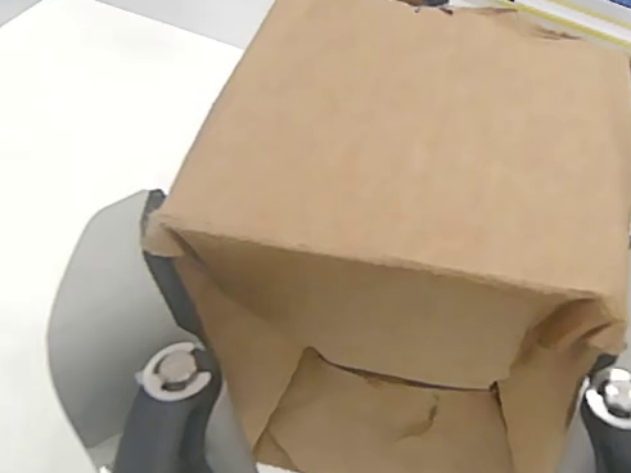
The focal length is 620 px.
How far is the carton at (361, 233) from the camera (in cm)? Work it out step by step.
Physical size ≈ 7.1 cm
Opposite edges: (170, 191), (626, 292)
Size in pixels = sqrt((626 - 170)^2 + (292 - 191)^2) = 467 px
Depth = focal length * physical size / size in pixels = 620 * 7.1 / 467 = 9.4 cm
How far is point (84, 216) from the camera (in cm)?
36.6
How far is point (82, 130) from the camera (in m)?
0.421
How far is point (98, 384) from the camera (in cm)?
9.0
